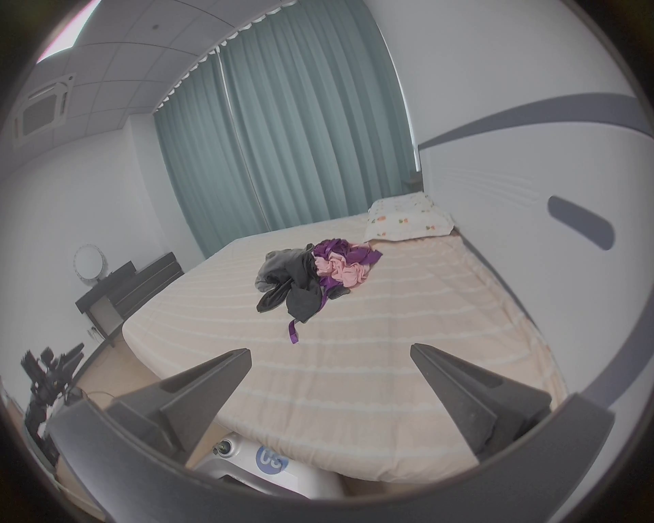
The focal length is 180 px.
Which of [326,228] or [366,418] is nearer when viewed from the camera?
[366,418]

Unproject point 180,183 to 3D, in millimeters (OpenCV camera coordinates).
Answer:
(-2290, -1235, 2107)

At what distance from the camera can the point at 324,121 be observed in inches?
53.43

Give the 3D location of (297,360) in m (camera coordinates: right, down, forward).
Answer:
(-0.070, 0.235, 0.386)

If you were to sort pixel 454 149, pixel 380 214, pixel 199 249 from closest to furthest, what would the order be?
pixel 454 149 → pixel 380 214 → pixel 199 249

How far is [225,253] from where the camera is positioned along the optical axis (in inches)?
58.67

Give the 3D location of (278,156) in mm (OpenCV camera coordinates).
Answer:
(-502, -1092, 1621)

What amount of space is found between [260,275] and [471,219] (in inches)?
33.43

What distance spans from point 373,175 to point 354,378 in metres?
1.650

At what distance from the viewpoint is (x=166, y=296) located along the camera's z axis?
97.0 cm

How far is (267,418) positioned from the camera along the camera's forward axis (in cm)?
26.9

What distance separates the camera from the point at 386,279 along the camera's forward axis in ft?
1.883

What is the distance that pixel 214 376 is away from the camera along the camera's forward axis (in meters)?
0.059

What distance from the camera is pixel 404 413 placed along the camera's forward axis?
0.224m

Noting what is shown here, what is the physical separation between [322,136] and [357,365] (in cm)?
177.5

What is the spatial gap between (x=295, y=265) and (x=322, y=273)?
106 mm

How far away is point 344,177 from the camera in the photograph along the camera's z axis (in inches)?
62.57

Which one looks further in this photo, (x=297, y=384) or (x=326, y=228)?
(x=326, y=228)

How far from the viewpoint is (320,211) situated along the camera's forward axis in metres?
1.822

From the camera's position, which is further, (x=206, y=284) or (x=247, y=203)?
(x=247, y=203)

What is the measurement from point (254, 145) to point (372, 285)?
1.933 metres

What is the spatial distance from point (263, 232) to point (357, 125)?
1.593m

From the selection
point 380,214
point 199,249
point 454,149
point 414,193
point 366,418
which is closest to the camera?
point 366,418
